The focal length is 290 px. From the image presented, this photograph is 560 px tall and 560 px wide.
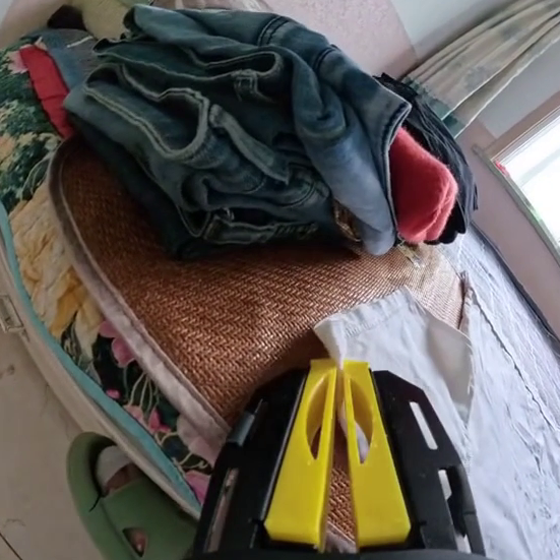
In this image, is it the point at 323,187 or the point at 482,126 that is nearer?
the point at 323,187

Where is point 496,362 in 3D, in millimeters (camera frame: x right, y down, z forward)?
(1010, 336, 1051)

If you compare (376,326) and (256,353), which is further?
(376,326)

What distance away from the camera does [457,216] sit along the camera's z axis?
1.006 metres

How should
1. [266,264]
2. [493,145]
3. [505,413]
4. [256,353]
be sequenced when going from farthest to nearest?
[493,145], [505,413], [266,264], [256,353]

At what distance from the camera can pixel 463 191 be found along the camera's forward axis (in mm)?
1034

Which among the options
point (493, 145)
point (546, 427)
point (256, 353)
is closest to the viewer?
point (256, 353)

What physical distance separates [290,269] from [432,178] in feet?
1.011

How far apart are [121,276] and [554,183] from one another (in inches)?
224.53

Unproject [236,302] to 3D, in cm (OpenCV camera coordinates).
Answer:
(-6.6, 3.2, 43.5)

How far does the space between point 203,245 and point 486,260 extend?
137.88 inches

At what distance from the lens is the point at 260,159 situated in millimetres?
335

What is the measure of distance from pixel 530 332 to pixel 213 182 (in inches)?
140.97

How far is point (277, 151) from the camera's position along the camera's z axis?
35.3 centimetres

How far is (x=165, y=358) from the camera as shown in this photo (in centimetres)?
32.4

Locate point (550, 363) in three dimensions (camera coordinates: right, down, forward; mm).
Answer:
(3247, 794, 2347)

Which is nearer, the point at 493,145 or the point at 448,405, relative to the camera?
the point at 448,405

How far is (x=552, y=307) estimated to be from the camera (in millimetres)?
3459

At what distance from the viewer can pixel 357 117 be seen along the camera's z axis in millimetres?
315

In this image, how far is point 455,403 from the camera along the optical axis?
1.945ft

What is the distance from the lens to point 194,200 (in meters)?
0.359

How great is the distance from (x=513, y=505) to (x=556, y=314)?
4.996 meters

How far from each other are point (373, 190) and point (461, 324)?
2.975 ft
